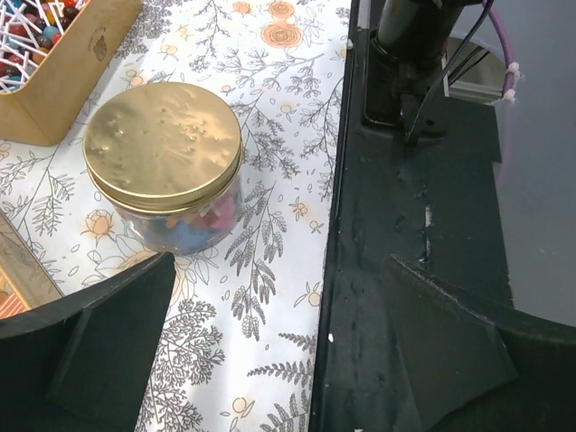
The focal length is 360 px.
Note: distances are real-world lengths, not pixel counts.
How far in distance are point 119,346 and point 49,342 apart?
0.032 m

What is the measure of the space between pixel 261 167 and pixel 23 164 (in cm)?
17.2

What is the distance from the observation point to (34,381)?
0.212ft

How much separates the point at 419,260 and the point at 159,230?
167 millimetres

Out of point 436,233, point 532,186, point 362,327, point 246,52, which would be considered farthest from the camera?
point 246,52

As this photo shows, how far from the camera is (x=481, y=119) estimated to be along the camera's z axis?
1.008ft

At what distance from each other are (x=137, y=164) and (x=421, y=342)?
15.0 cm

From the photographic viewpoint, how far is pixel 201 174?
0.586 ft

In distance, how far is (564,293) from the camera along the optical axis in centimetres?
23.7

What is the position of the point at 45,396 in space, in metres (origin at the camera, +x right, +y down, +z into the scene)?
(-0.048, 0.036, 0.068)

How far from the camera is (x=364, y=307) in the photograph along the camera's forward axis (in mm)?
222

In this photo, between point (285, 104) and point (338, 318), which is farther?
point (285, 104)

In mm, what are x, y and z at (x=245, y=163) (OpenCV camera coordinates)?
(-32, -40, 266)

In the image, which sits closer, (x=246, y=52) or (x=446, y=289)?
(x=446, y=289)

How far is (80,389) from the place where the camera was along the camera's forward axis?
0.262 ft

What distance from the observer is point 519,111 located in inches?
12.47

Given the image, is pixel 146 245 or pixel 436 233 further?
pixel 436 233

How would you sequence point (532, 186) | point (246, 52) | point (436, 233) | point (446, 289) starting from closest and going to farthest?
point (446, 289), point (436, 233), point (532, 186), point (246, 52)

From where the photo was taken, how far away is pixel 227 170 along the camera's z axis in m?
0.183

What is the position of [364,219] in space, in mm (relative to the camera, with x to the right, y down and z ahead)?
(54, 2, 252)

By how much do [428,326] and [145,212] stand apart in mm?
138

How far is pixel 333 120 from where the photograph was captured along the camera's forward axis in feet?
0.963

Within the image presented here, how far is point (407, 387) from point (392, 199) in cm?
12.6
